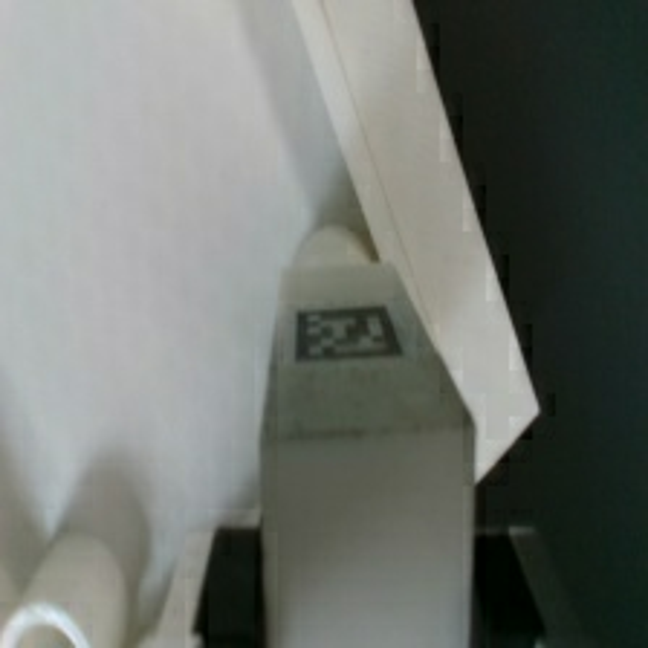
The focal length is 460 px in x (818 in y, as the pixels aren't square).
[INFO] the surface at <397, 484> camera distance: 6.5 centimeters
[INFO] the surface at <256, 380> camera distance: 16.5 centimeters
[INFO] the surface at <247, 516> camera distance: 17.2 centimeters
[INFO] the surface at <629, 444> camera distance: 17.6 centimeters
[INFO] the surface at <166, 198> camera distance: 15.5 centimeters
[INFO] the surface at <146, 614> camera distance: 17.9 centimeters
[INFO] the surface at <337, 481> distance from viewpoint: 6.4 centimeters
